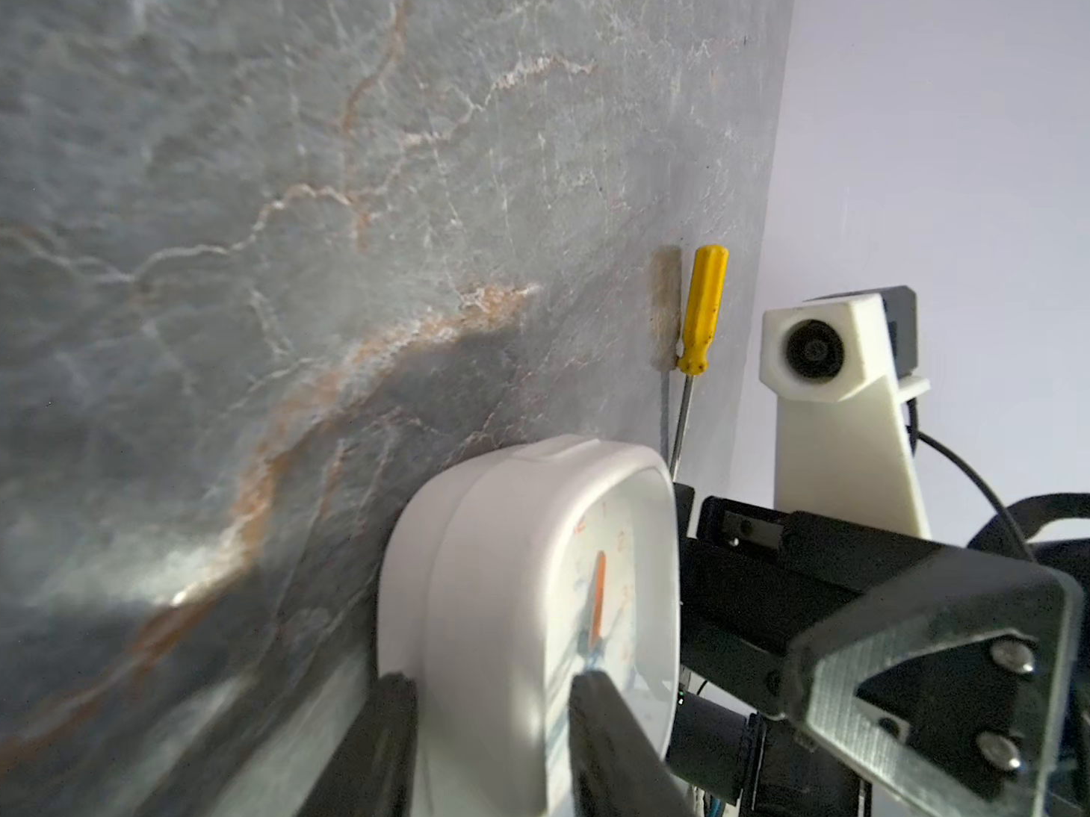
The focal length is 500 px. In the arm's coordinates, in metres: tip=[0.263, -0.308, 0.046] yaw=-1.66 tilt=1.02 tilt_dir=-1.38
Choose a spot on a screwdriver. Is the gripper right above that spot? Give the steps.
Screwdriver: at (710, 262)
Going straight down, the gripper lands at: (485, 698)
Gap right in the image ≈ 0.233 m
Gap up in the image ≈ 0.083 m
Image right, in the arm's axes = (cos(yaw), sin(yaw)) = (cos(-1.66), sin(-1.66)) = (-0.089, -0.996)
Image up, in the arm's axes = (-sin(yaw), cos(yaw)) = (0.996, -0.089)
Move = gap right * image right + gap up * image up = 0.233 * (-0.089, -0.996) + 0.083 * (0.996, -0.089) = (0.062, -0.239) m
Target = tip + move = (0.263, -0.308) + (0.062, -0.239) = (0.325, -0.547) m
Distance to move = sqrt(0.062^2 + (-0.239)^2) = 0.247 m
Lined up (within 0.02 m)? 0.247 >= 0.02, so no
